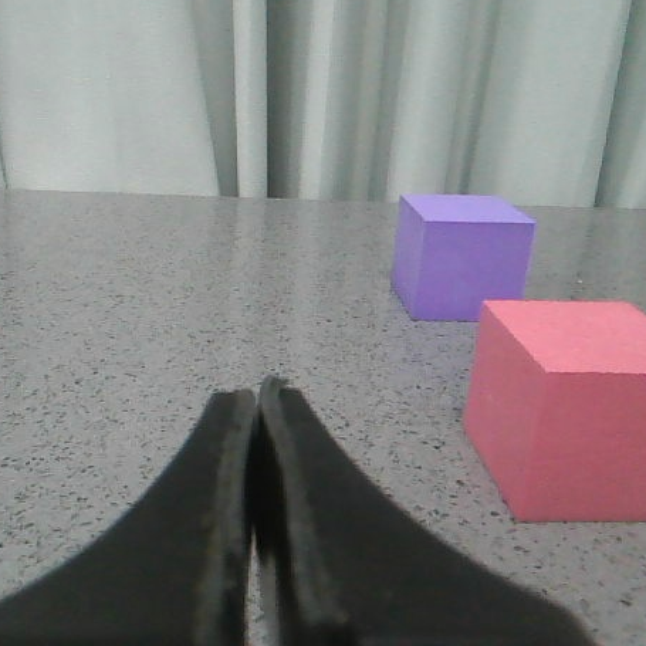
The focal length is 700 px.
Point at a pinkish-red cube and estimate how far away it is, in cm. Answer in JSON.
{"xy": [585, 415], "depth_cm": 23.0}
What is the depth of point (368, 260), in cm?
49.8
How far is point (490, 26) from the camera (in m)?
0.624
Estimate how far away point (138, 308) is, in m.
0.405
